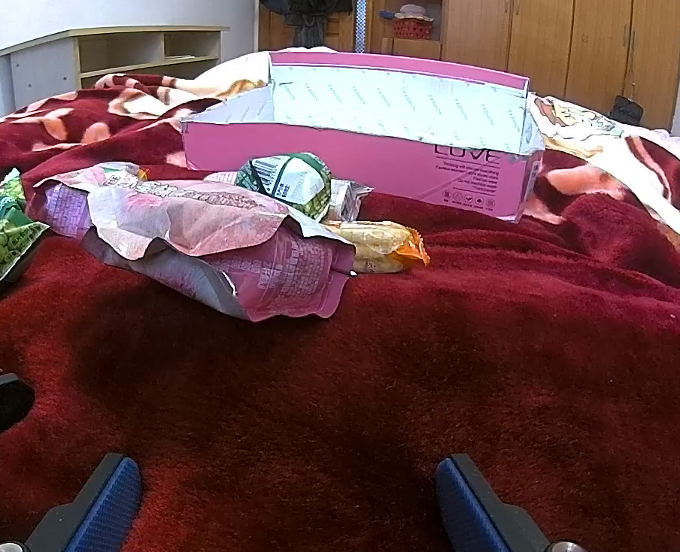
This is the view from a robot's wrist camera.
Work out how far point [198, 48] is from the camera's viewpoint.
Roughly 83.7 in.
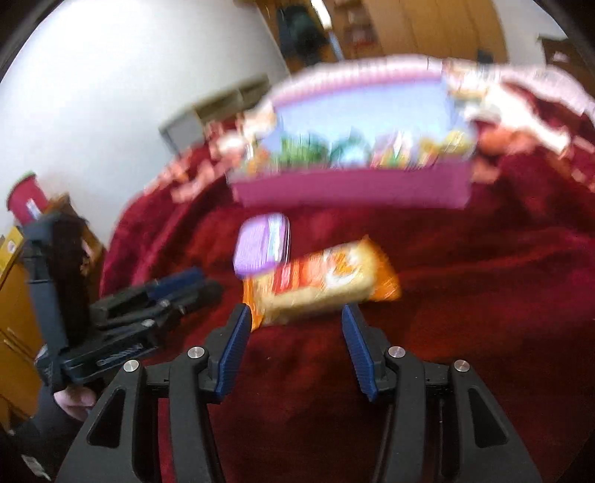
Work out how far point [191, 311] is from the camera's viewpoint.
Roughly 5.9 in.
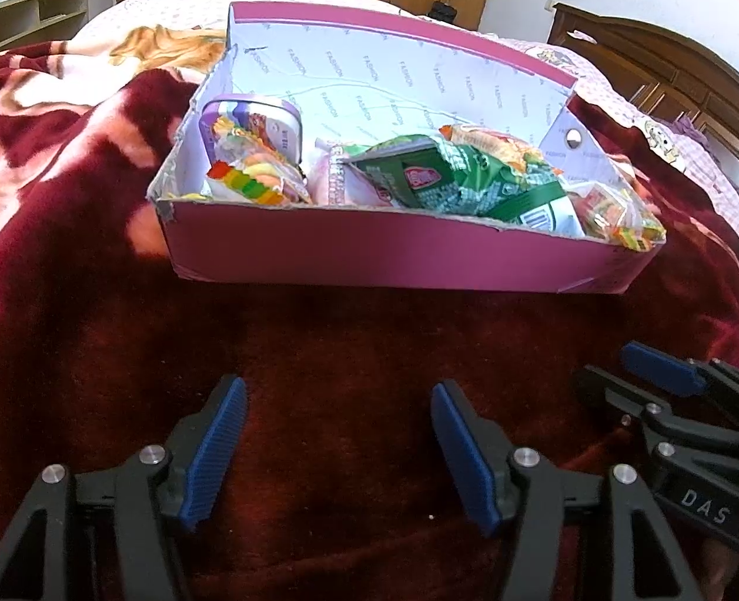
Work out how far point [613, 181] is from the camera's viewpoint.
Roughly 8.7 in.
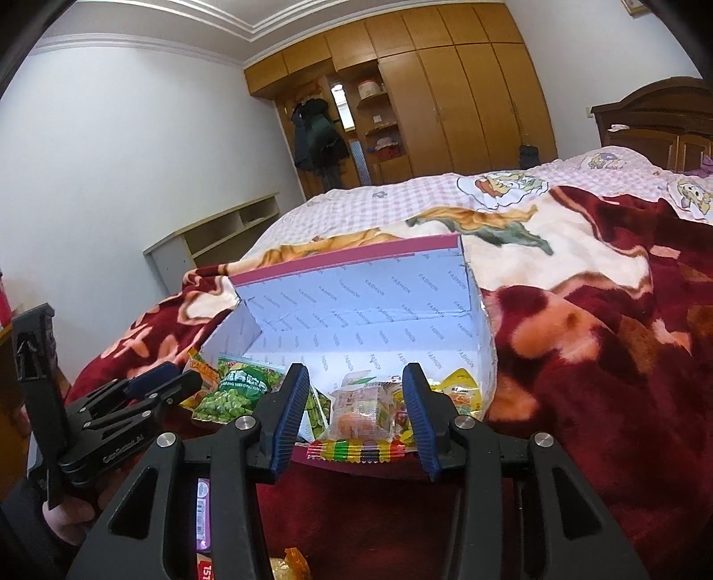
Work out how far point [241, 184] is from the camera's viewpoint.
Roughly 89.9 in.
